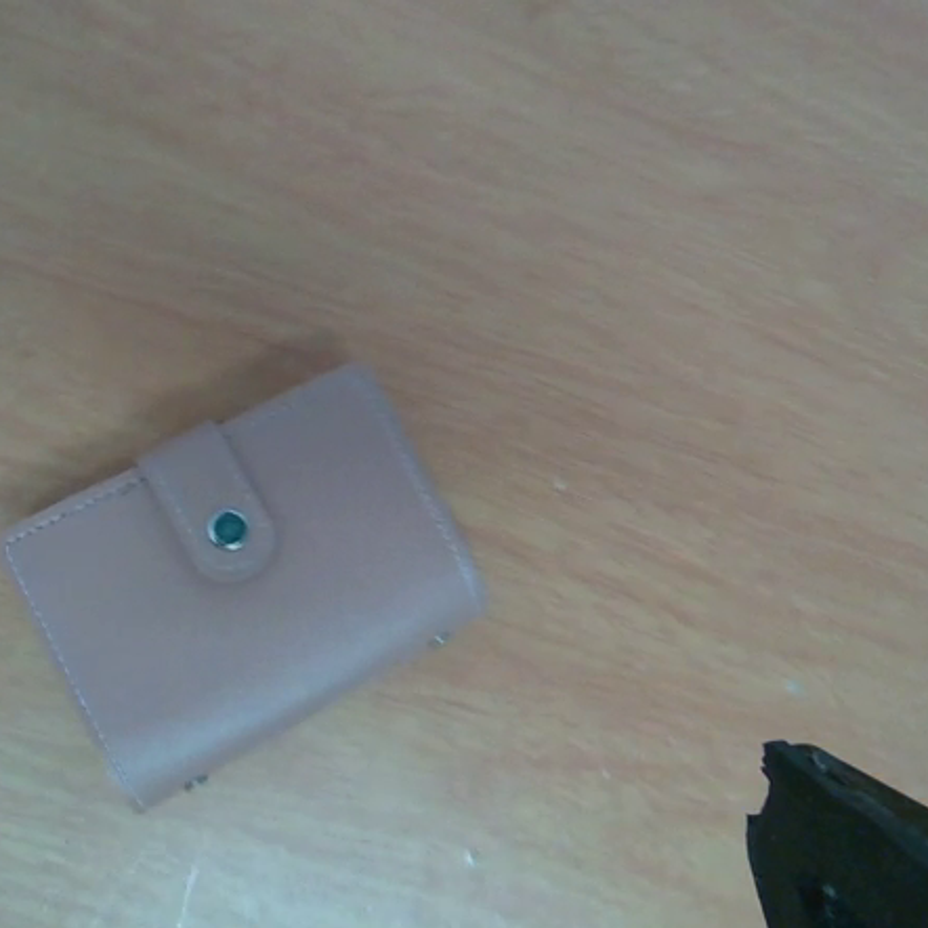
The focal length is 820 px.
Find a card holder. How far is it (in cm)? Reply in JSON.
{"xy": [276, 557], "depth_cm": 21.0}
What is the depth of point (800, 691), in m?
0.25
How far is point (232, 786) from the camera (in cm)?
22.1
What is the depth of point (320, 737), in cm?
22.6
